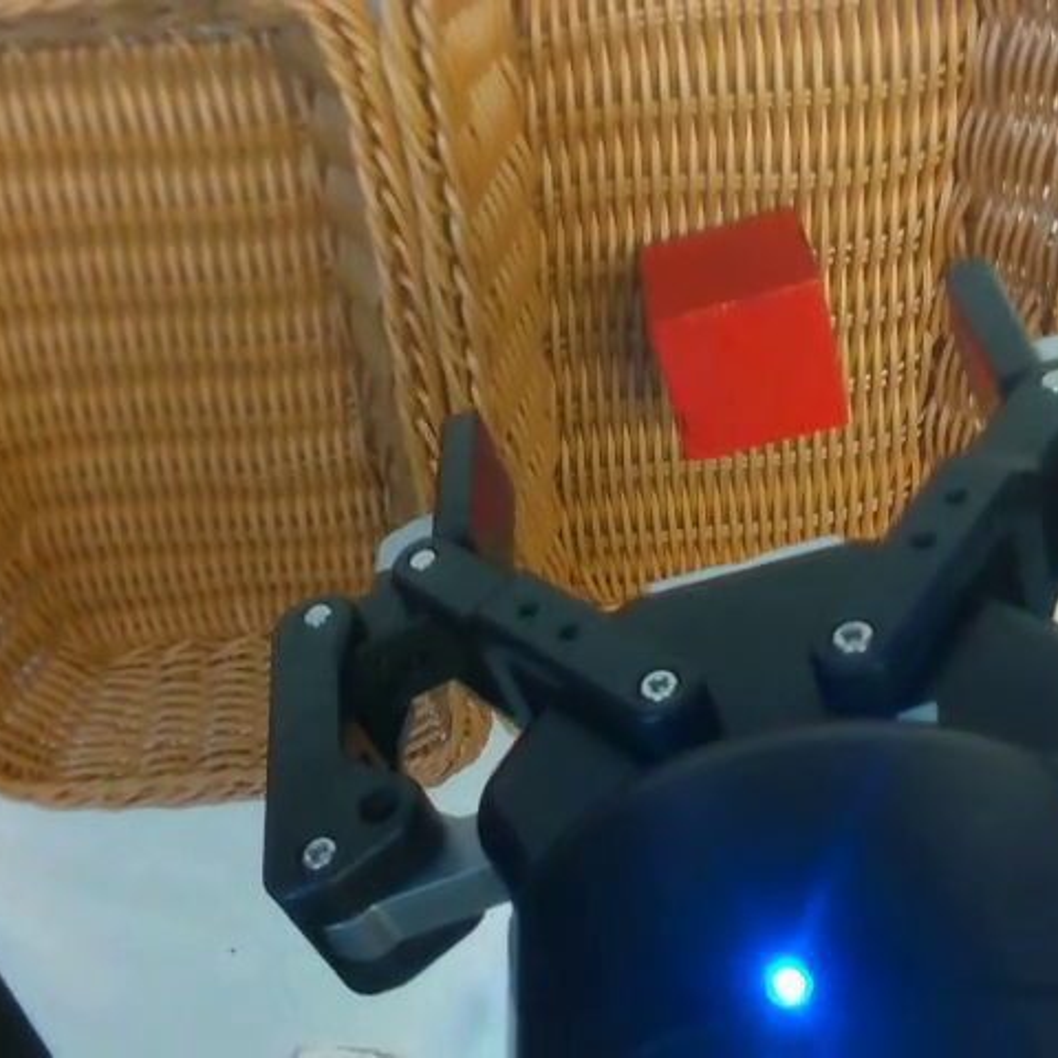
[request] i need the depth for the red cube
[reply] 38.3 centimetres
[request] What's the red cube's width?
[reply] 5.0 centimetres
